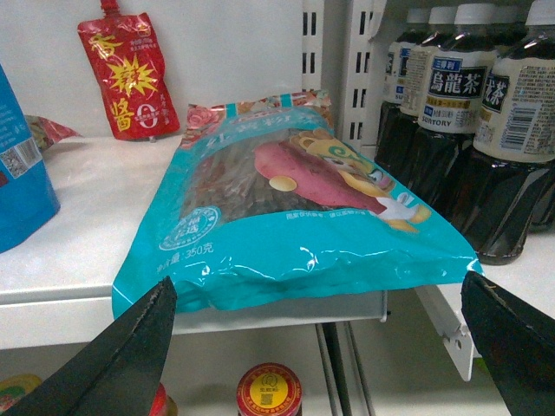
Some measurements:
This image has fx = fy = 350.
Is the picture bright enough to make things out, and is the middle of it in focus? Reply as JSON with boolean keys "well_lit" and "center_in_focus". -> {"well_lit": true, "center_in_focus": true}
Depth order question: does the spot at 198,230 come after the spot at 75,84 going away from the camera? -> No
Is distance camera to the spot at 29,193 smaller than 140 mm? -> No
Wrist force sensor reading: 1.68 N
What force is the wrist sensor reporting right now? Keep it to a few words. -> 1.68 N
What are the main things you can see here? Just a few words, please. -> Snack bag, red pouch, dark bottles, shelves
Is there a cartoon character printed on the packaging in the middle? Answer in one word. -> Yes
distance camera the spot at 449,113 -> 330 mm
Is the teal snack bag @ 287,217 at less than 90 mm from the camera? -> No
